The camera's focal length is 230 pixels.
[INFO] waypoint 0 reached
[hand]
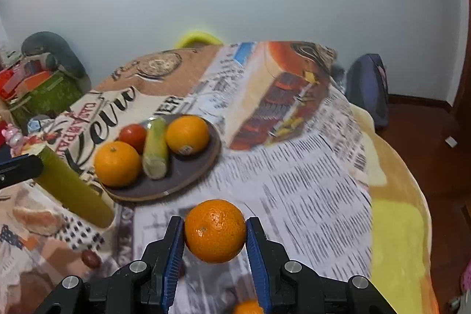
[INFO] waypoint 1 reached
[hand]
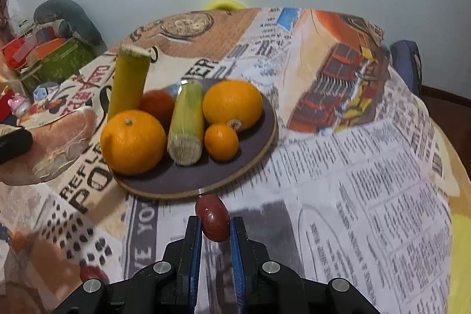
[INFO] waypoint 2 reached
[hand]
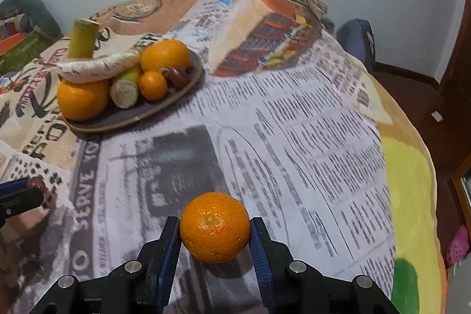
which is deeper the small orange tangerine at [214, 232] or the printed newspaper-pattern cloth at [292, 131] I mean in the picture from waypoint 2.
The printed newspaper-pattern cloth.
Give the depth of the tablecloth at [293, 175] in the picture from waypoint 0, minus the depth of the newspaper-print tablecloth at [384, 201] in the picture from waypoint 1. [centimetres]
11.5 centimetres.
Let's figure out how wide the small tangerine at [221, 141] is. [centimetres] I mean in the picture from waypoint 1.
About 3.1 centimetres.
